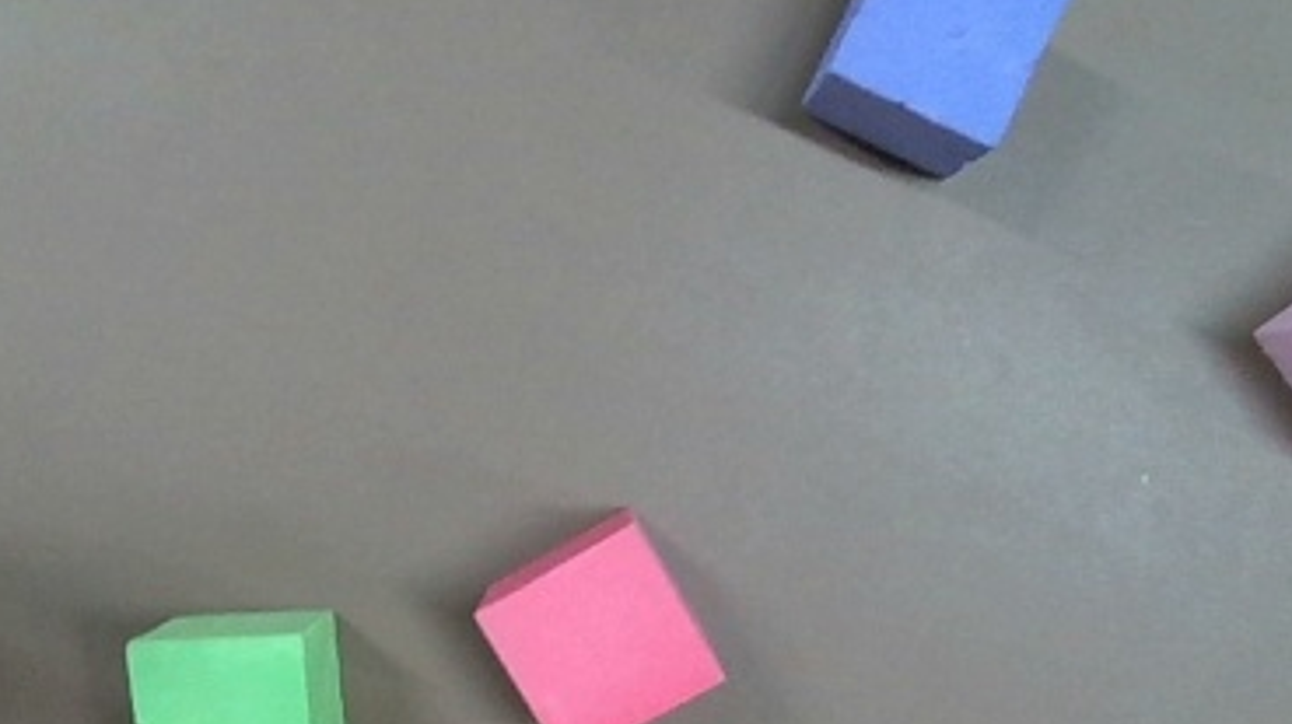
lens-to-green block @ (236,694) distance - 17 inches
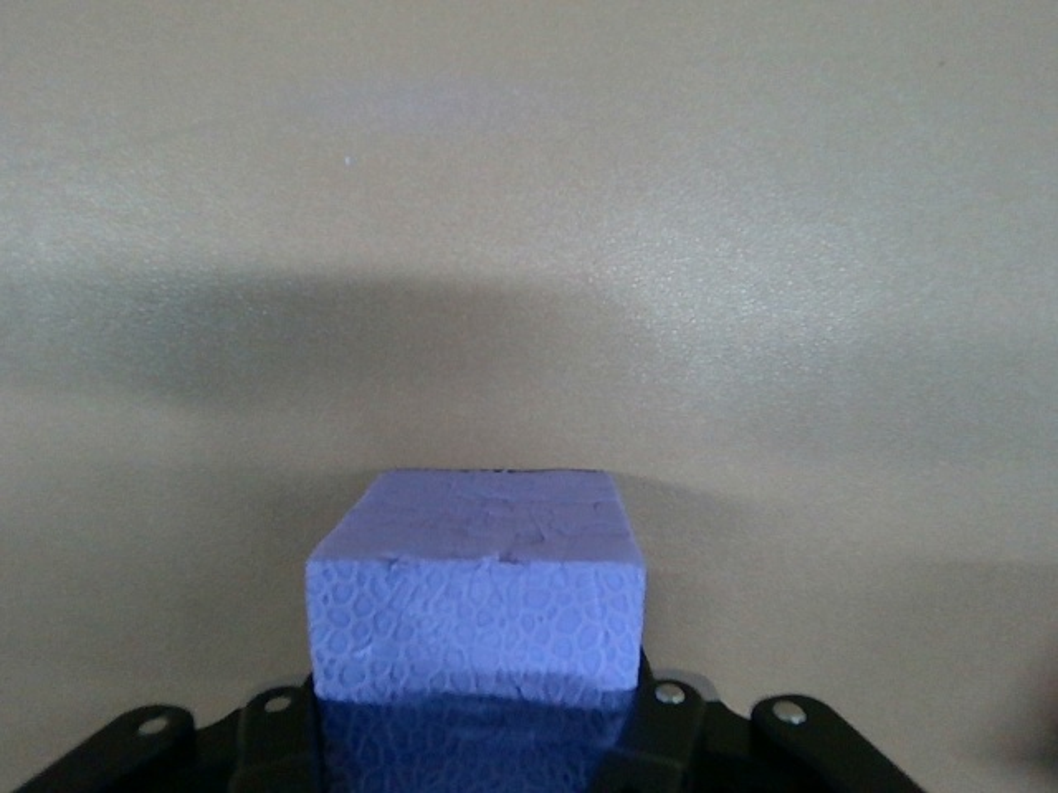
lens-to-purple block @ (460,582) distance - 4 inches
